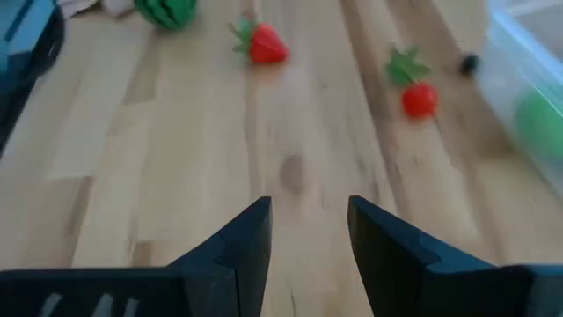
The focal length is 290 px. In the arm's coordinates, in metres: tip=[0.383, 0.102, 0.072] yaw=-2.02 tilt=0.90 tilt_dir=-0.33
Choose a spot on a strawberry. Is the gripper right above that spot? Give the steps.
Strawberry: at (266, 44)
Spot straight below the gripper: (320, 255)
Offset right in the image ≈ -0.034 m
Offset up in the image ≈ 0.170 m
Image right, in the arm's axes = (cos(yaw), sin(yaw)) = (cos(-2.02), sin(-2.02)) = (-0.434, -0.901)
Image up, in the arm's axes = (-sin(yaw), cos(yaw)) = (0.901, -0.434)
Move = offset right × image right + offset up × image up = -0.034 × (-0.434, -0.901) + 0.170 × (0.901, -0.434) = (0.168, -0.043) m
Target = tip + move = (0.383, 0.102) + (0.168, -0.043) = (0.551, 0.059) m
Length of the move = √(0.168² + (-0.043)²) = 0.173 m
Lined up (within 0.02 m)? 0.173 ≥ 0.02, so no
